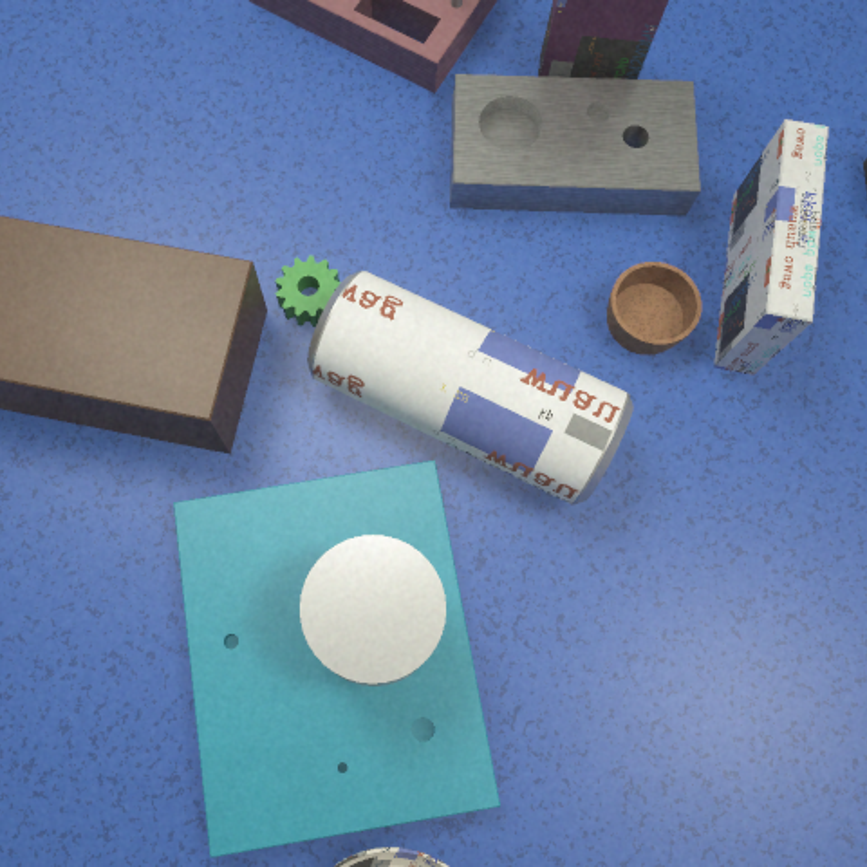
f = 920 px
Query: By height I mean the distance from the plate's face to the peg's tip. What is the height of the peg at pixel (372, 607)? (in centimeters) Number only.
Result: 4.7
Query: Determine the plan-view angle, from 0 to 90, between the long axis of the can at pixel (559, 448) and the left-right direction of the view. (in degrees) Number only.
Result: 26
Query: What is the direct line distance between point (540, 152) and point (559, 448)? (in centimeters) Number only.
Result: 15.6
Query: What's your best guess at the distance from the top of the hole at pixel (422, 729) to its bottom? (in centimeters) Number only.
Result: 0.5
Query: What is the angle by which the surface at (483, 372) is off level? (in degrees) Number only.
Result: 3
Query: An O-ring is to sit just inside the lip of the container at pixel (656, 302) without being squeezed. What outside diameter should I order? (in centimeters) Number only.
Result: 3.7
